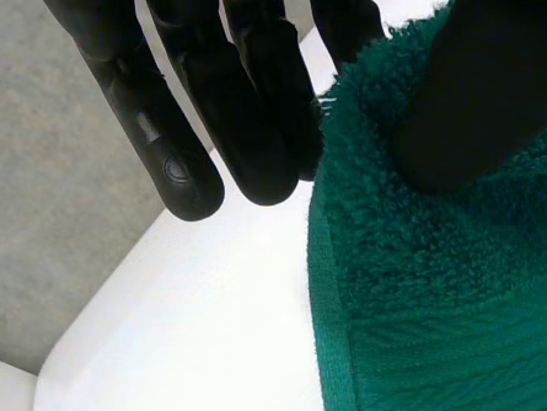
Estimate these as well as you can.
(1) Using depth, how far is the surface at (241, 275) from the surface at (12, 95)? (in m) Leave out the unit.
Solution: 0.398
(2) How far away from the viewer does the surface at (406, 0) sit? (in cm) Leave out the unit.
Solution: 49.9
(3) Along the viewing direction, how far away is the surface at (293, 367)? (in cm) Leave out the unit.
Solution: 29.3
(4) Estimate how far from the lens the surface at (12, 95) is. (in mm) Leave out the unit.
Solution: 610
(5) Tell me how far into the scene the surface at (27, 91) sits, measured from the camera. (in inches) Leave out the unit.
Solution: 24.2
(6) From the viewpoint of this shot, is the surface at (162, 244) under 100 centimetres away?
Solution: yes
